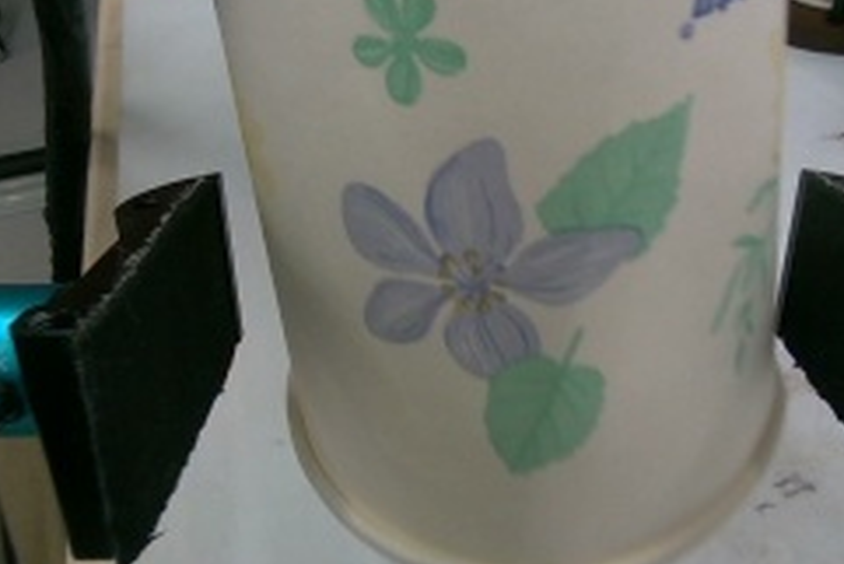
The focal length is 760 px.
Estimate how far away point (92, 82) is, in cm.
35.1
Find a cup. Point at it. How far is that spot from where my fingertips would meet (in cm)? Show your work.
Where the fingertips would meet: at (507, 306), depth ≈ 11.2 cm
Cup: at (502, 8), depth ≈ 6.3 cm
Ahead = object depth − fingertip depth = 6.3 − 11.2 = -4.9 cm
Right of the fingertips ≈ -0.4 cm
Down from the fingertips ≈ -2.7 cm
Straight-line distance = √(ahead² + right² + down²) = √((-4.9)² + (-0.4)² + (-2.7)²) = 5.6 cm
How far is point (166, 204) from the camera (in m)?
0.097
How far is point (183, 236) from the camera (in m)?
0.095
